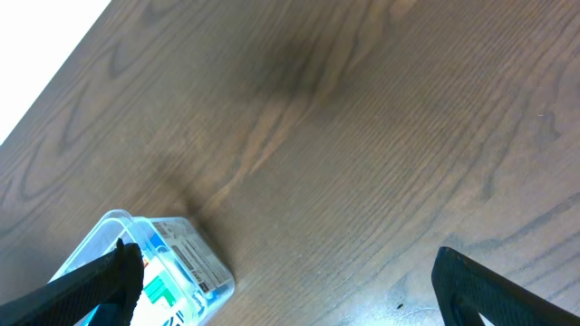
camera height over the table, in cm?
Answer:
roughly 30.3 cm
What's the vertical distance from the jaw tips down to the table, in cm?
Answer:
roughly 21.0 cm
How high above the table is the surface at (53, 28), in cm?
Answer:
roughly 4.9 cm
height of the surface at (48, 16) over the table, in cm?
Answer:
roughly 6.0 cm
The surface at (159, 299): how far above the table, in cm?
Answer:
roughly 6.5 cm
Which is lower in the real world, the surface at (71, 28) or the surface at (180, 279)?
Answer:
the surface at (71, 28)
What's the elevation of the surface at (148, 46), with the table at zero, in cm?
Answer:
roughly 0.0 cm
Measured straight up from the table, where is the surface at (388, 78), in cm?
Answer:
roughly 0.0 cm
